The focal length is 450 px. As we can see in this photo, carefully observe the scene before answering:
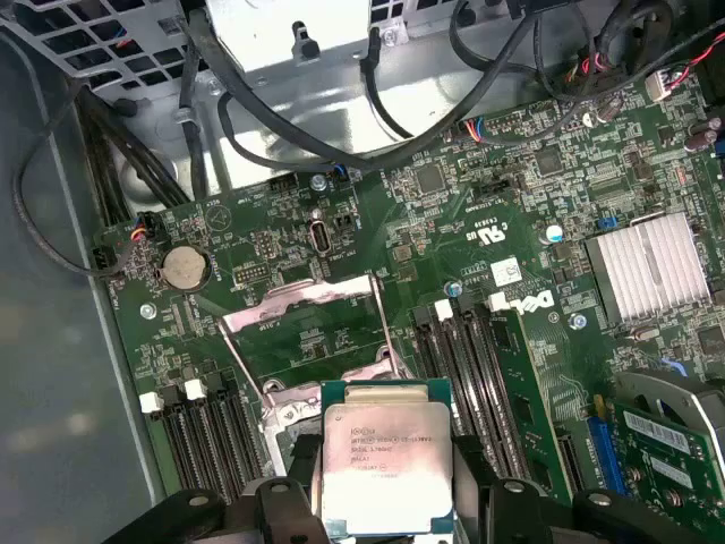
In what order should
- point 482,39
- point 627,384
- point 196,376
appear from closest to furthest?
point 627,384 < point 196,376 < point 482,39

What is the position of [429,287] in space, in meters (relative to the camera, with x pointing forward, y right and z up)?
(0.214, 0.033, -0.005)

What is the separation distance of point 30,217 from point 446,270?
175 millimetres

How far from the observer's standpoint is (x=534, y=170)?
216 mm

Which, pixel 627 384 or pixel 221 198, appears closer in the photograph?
pixel 627 384

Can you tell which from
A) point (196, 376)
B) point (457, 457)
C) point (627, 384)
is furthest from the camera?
point (196, 376)

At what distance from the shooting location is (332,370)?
212mm

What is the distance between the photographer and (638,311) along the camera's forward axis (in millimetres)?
204

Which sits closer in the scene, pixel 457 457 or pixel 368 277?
pixel 457 457

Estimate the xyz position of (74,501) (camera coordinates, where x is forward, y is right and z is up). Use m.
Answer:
(0.156, -0.100, -0.079)

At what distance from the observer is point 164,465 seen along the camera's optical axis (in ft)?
0.68

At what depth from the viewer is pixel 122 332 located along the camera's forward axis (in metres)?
0.21

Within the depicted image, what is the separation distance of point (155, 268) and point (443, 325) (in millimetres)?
135

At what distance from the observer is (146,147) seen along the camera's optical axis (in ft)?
0.73

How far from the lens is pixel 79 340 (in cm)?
18.5

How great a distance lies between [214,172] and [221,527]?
174 mm

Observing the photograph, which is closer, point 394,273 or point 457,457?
point 457,457

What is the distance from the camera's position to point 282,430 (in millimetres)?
209

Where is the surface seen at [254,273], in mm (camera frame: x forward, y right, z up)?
(213, -50, 2)

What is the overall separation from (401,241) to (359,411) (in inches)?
3.64

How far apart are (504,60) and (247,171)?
0.434 feet

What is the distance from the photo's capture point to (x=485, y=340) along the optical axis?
20.9 centimetres

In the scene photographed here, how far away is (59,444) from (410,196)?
17.3 centimetres
